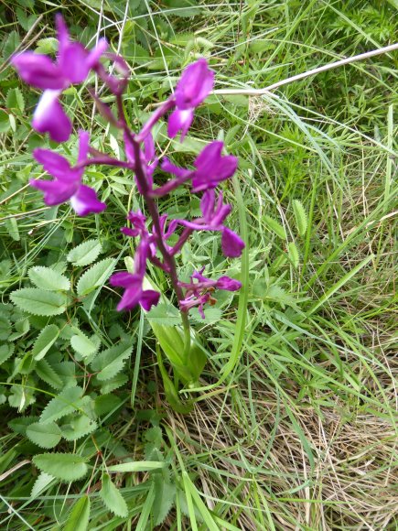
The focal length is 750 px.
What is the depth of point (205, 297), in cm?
41.4
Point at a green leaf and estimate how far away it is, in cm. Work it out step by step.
Location: (137, 466)
Endpoints: (108, 469), (165, 464)
Apparent size = sqrt((165 - 108)**2 + (469 - 464)**2) = 57 px
Actual size ~ 3.4 cm
Distance from the camera = focal length * actual size / apparent size = 750 * 3.4 / 57 = 44.7 cm
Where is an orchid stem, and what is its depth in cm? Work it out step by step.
Location: (156, 218)
Endpoints: (120, 95), (186, 357)
Apparent size = sqrt((186 - 120)**2 + (357 - 95)**2) = 270 px
Actual size ~ 12.6 cm
Distance from the camera = focal length * actual size / apparent size = 750 * 12.6 / 270 = 35.0 cm
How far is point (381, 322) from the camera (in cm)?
57.4
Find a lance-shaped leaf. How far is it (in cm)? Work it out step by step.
Location: (61, 465)
Endpoints: (32, 460), (86, 470)
Apparent size = sqrt((86 - 32)**2 + (470 - 460)**2) = 55 px
Actual size ~ 3.4 cm
Distance from the camera = focal length * actual size / apparent size = 750 * 3.4 / 55 = 46.4 cm
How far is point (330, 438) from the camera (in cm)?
53.5
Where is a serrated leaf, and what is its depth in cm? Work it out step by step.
Location: (39, 301)
Endpoints: (10, 296), (66, 305)
Apparent size = sqrt((66 - 10)**2 + (305 - 296)**2) = 57 px
Actual size ~ 3.7 cm
Distance from the camera = focal length * actual size / apparent size = 750 * 3.7 / 57 = 48.7 cm
